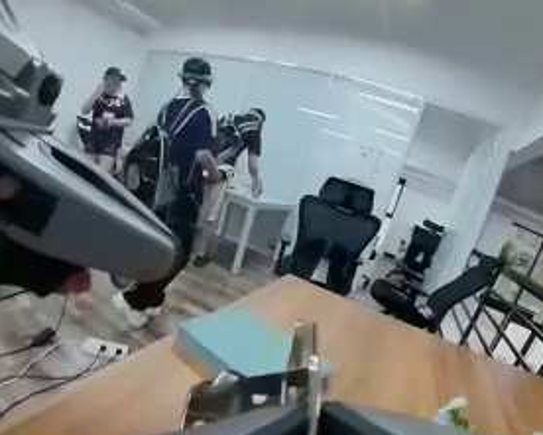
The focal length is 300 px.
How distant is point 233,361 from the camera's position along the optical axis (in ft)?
1.427

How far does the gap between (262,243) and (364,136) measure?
176.2 centimetres

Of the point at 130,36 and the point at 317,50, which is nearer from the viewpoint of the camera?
the point at 317,50

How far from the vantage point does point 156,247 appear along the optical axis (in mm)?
136

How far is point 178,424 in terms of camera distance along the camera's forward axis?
0.327 meters

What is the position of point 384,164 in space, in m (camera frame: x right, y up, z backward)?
(1.222, 0.607, -3.095)

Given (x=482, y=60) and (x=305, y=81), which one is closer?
(x=482, y=60)

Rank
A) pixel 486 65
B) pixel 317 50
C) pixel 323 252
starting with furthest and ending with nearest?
1. pixel 317 50
2. pixel 486 65
3. pixel 323 252

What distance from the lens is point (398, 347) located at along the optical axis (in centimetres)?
65.2

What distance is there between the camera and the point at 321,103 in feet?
11.455

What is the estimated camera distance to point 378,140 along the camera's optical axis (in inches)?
123.55

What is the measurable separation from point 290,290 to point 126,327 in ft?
4.136

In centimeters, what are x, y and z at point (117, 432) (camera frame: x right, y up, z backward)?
(-19.8, -25.1, -29.0)

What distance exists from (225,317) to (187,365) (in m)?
0.128

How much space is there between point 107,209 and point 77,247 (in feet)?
0.067

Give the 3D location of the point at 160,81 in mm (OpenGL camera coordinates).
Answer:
(-1885, 2289, -4819)

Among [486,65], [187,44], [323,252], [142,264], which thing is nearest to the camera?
[142,264]

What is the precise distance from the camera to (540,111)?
6.331 ft

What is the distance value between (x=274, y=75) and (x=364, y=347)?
3.876 m

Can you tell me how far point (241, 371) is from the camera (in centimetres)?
41.7

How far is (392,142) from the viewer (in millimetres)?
3058

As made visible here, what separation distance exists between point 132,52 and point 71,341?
5142 millimetres

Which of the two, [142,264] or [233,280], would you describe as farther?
[233,280]
